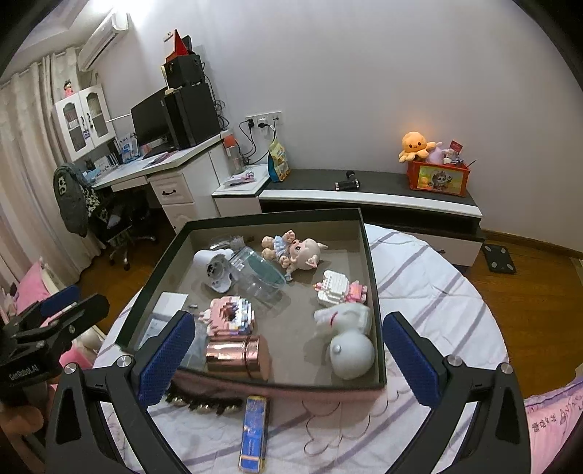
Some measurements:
[request] Compute the norm of the vector from the black hair clip at (202,401) to the doll at (295,250).
A: 21 cm
B: 14 cm
[reply] A
[request] How long would a straight line from the blue bar at (253,430) to the orange plush at (415,144) be?
A: 195 cm
B: 116 cm
[reply] B
[request] Range to the white toy at (350,339)?
A: 9 cm
B: 17 cm
[reply] B
[request] Please compute the straight-line distance between the white toy at (350,339) and the red box at (437,179).
A: 212 cm
B: 108 cm
[reply] B
[request] Which has the lower depth value, the doll at (295,250) or the black hair clip at (202,401)?
A: the doll
B: the black hair clip
[reply] B
[request] Measure the straight-line distance from the monitor at (149,120) to the copper cylinder at (237,356).
A: 174 cm
B: 79 cm
[reply] A
[request] distance the chair at (120,226) and the low dark-topped cabinet at (364,186)
A: 117 cm
B: 177 cm
[reply] B
